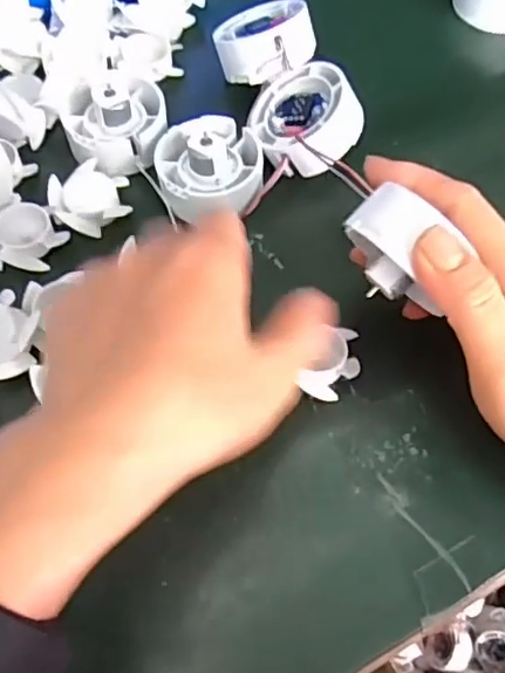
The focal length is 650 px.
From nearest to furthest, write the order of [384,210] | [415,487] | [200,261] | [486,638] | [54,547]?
[54,547] → [200,261] → [384,210] → [415,487] → [486,638]

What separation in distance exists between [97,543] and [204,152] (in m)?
0.21

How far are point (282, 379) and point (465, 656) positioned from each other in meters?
0.66

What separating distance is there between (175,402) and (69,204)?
0.611ft

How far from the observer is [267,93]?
14.14 inches

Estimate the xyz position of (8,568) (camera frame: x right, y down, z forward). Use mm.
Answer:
(-60, 57, 157)

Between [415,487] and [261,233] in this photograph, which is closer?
[415,487]

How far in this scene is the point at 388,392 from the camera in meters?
0.30

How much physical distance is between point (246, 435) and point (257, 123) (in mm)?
210

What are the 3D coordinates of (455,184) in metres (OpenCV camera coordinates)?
(0.080, -0.060, 0.258)

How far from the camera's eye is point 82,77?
1.174ft

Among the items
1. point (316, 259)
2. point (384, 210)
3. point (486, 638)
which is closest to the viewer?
point (384, 210)

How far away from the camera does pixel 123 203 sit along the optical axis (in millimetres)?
351

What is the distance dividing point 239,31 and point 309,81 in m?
0.06

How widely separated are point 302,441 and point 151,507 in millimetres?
114

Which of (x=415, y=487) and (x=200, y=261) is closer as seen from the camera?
(x=200, y=261)

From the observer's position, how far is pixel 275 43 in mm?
358

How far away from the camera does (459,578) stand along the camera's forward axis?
257 mm

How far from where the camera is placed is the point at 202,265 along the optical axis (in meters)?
0.21

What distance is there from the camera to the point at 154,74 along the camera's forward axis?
1.249ft

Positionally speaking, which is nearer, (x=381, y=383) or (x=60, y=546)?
(x=60, y=546)

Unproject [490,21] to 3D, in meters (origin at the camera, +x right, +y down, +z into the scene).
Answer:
(0.148, -0.196, 0.413)

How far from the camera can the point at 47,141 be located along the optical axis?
14.35 inches
